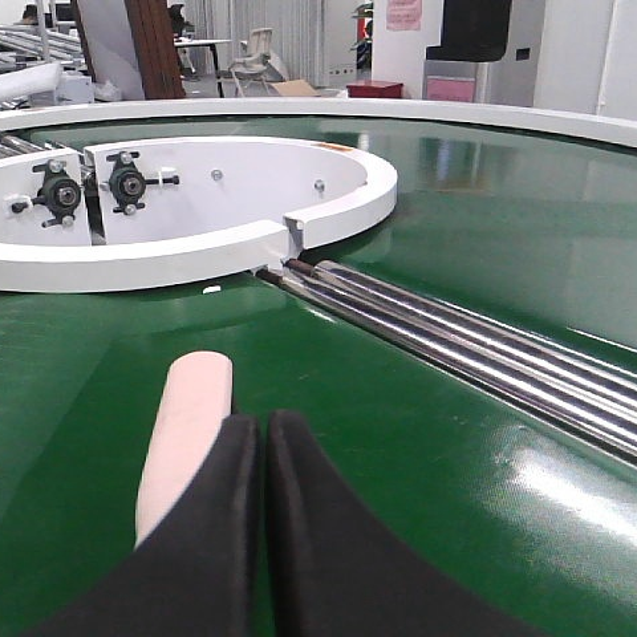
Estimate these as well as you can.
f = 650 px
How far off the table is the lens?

About 25.0 cm

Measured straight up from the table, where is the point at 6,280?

About 1.7 cm

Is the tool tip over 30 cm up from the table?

No

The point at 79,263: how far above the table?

About 3.5 cm

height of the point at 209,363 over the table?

About 5.9 cm

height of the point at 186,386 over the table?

About 5.6 cm

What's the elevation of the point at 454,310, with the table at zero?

About 0.0 cm

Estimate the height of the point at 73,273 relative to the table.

About 2.6 cm

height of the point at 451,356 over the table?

About 0.0 cm

